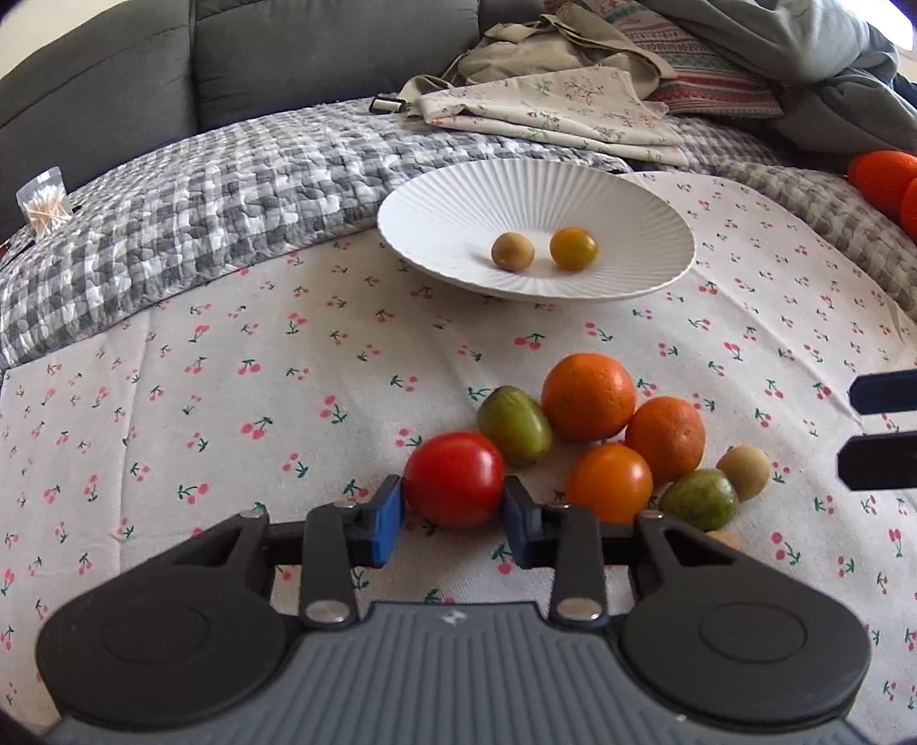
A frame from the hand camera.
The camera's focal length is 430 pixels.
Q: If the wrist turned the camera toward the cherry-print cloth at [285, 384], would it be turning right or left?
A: Left
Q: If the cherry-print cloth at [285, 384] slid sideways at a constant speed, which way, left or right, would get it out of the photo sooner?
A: Left
